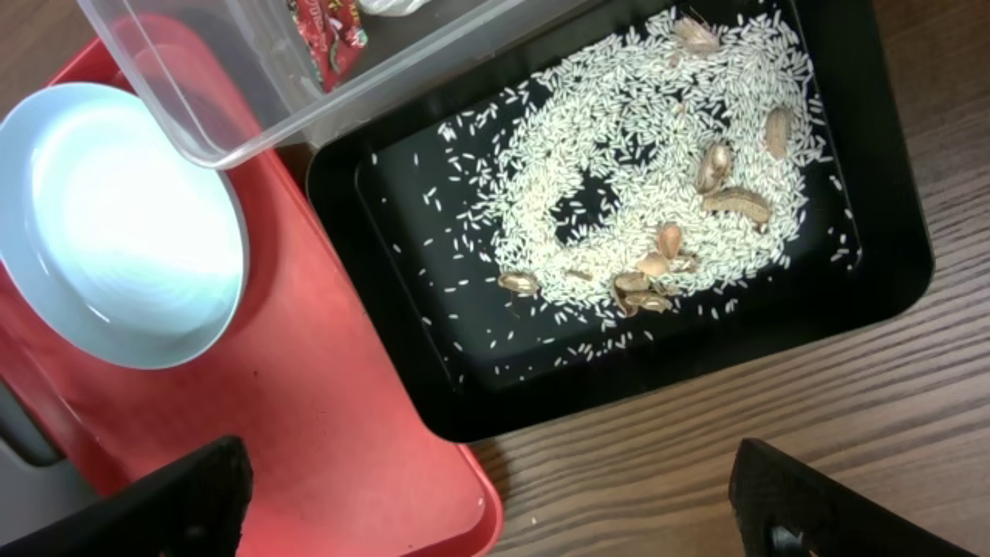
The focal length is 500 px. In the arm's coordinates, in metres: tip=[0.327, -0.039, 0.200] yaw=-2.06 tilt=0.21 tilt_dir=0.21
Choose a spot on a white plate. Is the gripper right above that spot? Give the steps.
White plate: pixel (126, 234)
Going straight down, the gripper lands at: (541, 245)
Offset right in the image ≈ -0.279 m
Offset up in the image ≈ -0.001 m
Image right, in the arm's axes = (cos(yaw), sin(yaw)) = (cos(-2.06), sin(-2.06)) = (-0.470, -0.883)
Image up, in the arm's axes = (-sin(yaw), cos(yaw)) = (0.883, -0.470)
Move = offset right × image right + offset up × image up = -0.279 × (-0.470, -0.883) + (-0.001) × (0.883, -0.470) = (0.130, 0.247) m
Goal = tip + move = (0.327, -0.039) + (0.130, 0.247) = (0.457, 0.208) m
Distance to move = √(0.130² + 0.247²) = 0.279 m
Lined up (within 0.02 m)? 0.279 ≥ 0.02, so no
